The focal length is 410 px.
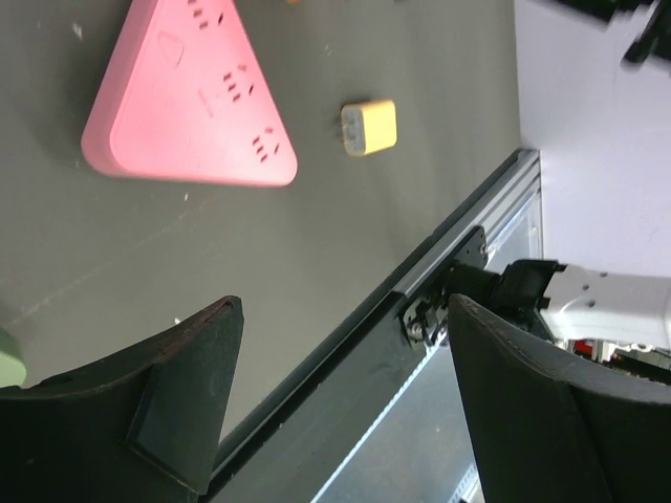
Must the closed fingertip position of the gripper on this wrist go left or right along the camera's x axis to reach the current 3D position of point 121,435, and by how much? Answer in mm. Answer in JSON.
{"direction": "left", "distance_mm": 39}

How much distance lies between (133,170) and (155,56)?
0.195 ft

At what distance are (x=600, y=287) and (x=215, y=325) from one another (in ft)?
1.286

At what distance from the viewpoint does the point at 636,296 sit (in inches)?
14.26

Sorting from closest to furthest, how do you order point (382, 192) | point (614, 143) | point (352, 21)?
1. point (352, 21)
2. point (382, 192)
3. point (614, 143)

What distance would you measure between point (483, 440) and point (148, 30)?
0.231 m

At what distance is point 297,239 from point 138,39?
19.1cm

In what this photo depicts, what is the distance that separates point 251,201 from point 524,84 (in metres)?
0.528

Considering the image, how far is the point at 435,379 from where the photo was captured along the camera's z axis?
0.586 meters

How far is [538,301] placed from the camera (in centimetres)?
42.0

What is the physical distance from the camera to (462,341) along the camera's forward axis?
12.7 centimetres

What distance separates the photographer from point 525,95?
644mm

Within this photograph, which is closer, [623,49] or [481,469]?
[481,469]

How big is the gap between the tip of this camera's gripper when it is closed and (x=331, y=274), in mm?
246

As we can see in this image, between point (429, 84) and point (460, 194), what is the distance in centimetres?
15.6

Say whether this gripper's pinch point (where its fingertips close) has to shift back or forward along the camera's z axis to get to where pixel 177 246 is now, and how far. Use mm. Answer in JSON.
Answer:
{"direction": "forward", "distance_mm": 131}

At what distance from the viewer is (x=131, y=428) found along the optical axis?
74 mm

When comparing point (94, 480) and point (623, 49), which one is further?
point (623, 49)

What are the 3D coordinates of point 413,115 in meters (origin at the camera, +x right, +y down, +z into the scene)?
(0.077, -0.145, 0.434)

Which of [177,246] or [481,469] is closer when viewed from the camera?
[481,469]

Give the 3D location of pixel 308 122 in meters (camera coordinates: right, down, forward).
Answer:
(-0.026, -0.107, 0.337)

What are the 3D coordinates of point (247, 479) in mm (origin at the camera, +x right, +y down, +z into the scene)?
(-84, 206, 368)

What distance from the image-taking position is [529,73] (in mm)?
619

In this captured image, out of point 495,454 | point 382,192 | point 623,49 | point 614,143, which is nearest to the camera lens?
point 495,454

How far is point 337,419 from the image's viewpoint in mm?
440

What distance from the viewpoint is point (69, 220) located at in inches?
9.09

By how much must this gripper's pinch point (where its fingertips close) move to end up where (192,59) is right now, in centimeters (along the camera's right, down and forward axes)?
(-8.3, -12.5, 7.4)
